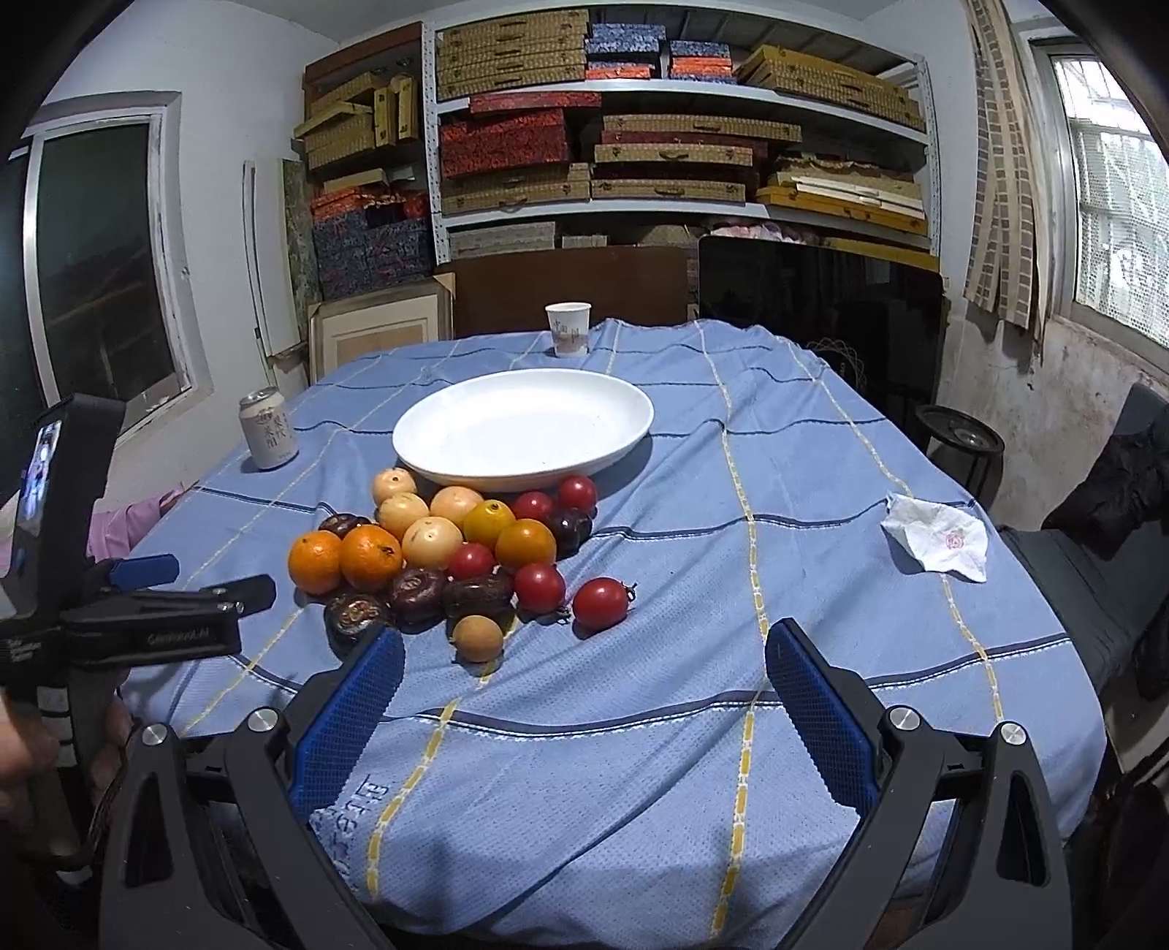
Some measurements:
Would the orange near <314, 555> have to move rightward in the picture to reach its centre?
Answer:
yes
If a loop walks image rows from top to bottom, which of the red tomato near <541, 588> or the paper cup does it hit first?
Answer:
the paper cup
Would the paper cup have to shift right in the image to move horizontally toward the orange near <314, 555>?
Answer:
no
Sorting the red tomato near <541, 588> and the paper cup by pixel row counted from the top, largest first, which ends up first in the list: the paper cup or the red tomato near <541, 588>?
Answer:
the red tomato
